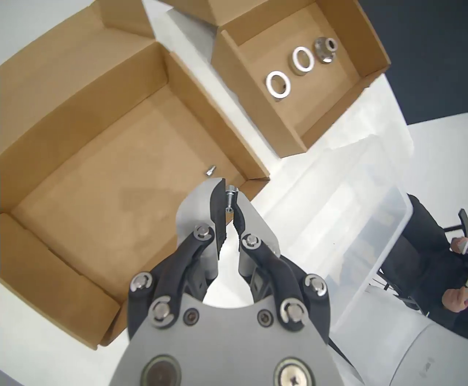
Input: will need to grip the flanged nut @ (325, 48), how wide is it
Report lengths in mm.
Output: 41 mm
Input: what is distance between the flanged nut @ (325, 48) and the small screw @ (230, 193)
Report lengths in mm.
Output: 412 mm
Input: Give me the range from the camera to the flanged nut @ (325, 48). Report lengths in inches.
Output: 13 in
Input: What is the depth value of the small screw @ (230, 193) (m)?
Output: 0.13 m
